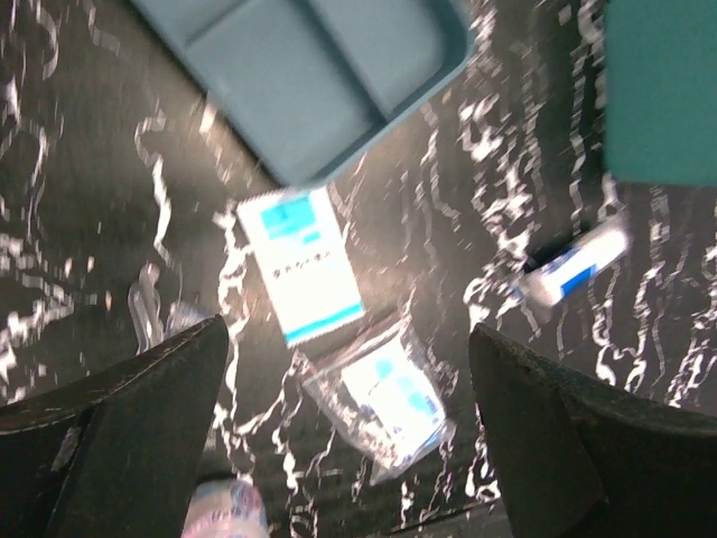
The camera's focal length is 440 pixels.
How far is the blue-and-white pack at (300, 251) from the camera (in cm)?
30.5
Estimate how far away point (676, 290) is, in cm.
42.8
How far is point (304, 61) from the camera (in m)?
0.27
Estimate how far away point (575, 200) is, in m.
0.36
